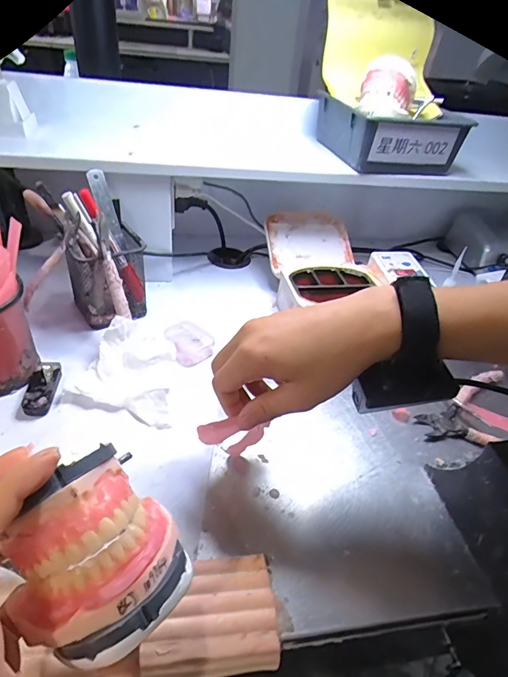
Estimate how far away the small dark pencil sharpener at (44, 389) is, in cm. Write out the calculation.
Edges: (51, 362), (31, 417)
Real span ≈ 5.7 cm
Apparent span = √((51 − 31)² + (417 − 362)²) = 59 px
Focal length ≈ 420 px
Distance = focal length × real span / apparent span = 420 × 5.7 / 59 = 40.6 cm
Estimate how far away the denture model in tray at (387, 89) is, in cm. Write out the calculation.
Edges: (387, 55), (387, 116)
Real span ≈ 7.6 cm
Apparent span = 116 − 55 = 61 px
Distance = focal length × real span / apparent span = 420 × 7.6 / 61 = 52.3 cm
